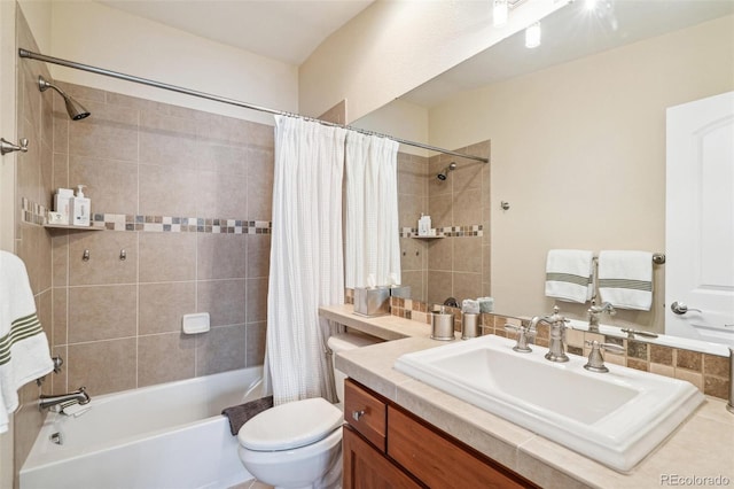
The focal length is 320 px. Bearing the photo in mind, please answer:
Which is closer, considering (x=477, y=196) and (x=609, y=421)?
(x=609, y=421)

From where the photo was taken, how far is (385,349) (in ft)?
3.89

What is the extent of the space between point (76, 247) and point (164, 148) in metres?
0.80

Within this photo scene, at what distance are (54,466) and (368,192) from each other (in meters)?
1.91

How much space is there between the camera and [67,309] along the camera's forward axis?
6.29 ft

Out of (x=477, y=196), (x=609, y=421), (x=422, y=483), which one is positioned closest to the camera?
(x=609, y=421)

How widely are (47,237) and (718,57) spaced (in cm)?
285

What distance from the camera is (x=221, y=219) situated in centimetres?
239

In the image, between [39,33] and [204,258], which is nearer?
[39,33]

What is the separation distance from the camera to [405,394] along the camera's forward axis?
33.4 inches

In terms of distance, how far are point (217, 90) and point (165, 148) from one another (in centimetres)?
60

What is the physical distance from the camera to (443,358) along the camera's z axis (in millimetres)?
1015

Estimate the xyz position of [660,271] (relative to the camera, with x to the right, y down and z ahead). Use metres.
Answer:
(0.80, 0.07, 0.89)

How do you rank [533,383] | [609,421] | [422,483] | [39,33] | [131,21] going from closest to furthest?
1. [609,421]
2. [422,483]
3. [533,383]
4. [39,33]
5. [131,21]

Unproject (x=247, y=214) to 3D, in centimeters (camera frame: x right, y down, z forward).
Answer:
(-92, -23, 250)

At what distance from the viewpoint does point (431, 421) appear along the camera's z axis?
77 centimetres

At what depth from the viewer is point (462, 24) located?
1434 mm

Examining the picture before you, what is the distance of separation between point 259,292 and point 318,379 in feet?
3.05

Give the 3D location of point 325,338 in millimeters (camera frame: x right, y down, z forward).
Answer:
(-259, 578, 2004)

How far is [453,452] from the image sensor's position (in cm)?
73

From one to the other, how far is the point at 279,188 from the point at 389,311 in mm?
941

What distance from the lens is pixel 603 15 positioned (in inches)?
39.6

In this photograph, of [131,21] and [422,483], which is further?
[131,21]
